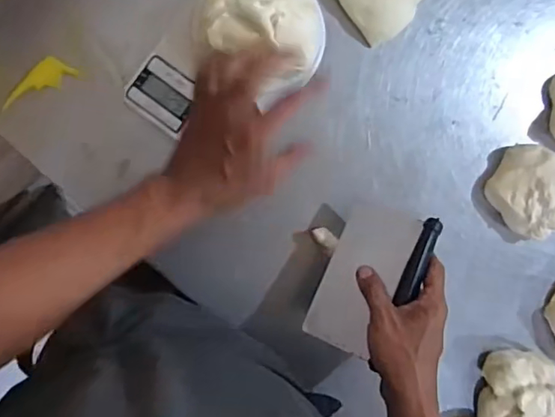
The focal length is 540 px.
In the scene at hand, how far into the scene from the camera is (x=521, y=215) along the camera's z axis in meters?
0.597

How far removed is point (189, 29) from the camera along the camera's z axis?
55.7 centimetres

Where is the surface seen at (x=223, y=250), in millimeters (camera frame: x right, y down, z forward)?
(-58, 44, 598)

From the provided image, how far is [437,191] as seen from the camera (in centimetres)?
62.1

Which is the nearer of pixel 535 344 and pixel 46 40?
pixel 46 40

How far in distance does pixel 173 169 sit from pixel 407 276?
25.2 cm

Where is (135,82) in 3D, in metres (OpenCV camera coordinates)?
(-0.149, -0.135, 0.565)

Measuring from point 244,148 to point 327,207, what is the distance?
18.4 centimetres

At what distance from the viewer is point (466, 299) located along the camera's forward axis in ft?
2.100

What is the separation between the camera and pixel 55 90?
1.863 ft

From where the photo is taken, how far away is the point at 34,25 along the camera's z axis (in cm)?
57.6

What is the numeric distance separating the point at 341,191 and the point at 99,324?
0.284 m

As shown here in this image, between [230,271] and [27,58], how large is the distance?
315 mm

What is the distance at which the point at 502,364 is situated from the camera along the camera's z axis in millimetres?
608

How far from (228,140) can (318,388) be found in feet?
1.049

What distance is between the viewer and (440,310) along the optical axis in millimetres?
513

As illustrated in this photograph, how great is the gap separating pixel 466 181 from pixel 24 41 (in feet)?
1.697

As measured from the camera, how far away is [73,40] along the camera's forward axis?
0.583m

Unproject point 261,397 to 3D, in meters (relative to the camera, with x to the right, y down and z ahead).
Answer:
(-0.012, 0.148, 0.446)

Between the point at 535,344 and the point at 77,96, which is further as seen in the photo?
the point at 535,344
